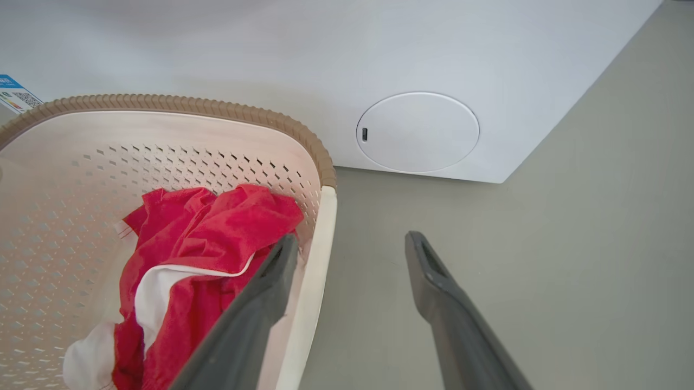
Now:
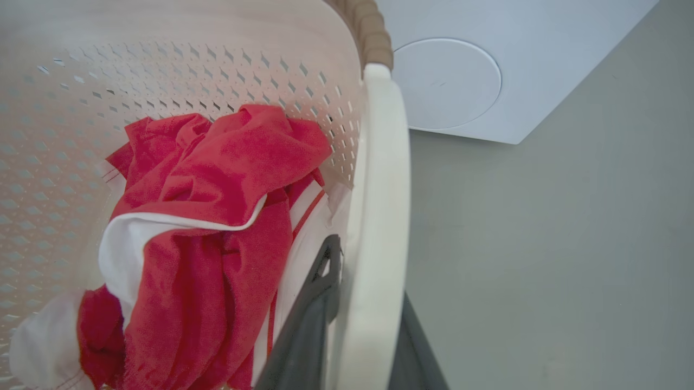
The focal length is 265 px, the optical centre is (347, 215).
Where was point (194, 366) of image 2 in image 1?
out of view
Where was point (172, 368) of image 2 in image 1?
out of view
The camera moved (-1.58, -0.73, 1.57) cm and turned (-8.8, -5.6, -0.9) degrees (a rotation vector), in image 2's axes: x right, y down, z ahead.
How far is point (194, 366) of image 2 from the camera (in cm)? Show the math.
Same point in image 1: out of view, so can't triangulate
Estimated depth ≈ 14.0 cm
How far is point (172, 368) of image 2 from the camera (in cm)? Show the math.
Same point in image 1: out of view, so can't triangulate
Estimated depth ≈ 13.6 cm
